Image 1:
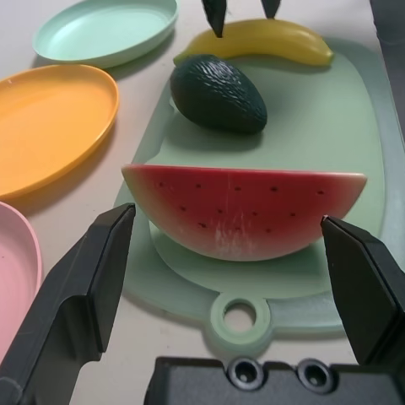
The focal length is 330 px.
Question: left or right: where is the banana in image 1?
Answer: right

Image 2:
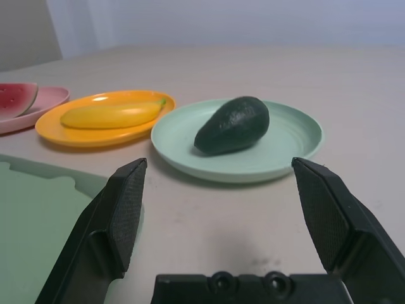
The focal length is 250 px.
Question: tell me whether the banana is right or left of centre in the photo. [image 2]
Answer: left

